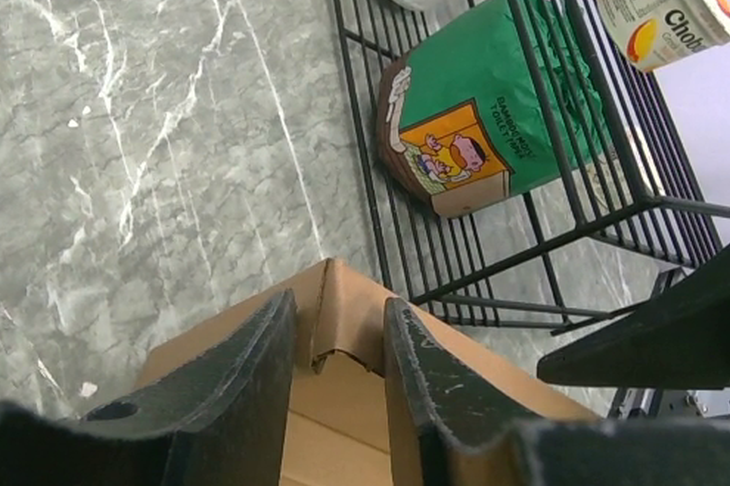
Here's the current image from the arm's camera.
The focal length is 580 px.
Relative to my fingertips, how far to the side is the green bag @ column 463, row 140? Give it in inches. right 2.5 inches
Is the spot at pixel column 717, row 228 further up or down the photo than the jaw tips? up
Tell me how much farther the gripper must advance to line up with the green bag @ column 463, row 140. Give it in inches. approximately 7.0 inches
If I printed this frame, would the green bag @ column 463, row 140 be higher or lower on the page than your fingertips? higher
